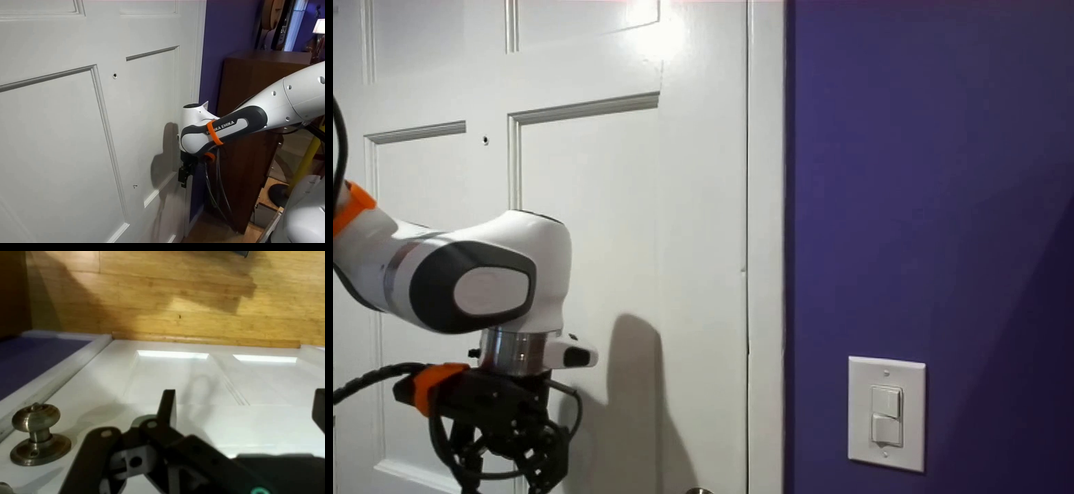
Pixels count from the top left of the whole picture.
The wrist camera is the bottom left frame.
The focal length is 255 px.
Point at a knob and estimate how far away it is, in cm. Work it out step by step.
Position in the image: (40, 436)
Edges: (24, 407), (45, 463)
Size in pixels = √((45 - 24)² + (463 - 407)²) = 60 px
Actual size ≈ 7.5 cm
Depth = focal length × actual size / size in pixels = 255 × 7.5 / 60 = 31.9 cm
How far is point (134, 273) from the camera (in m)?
1.130
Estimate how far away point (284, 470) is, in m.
0.089
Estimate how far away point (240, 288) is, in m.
1.214
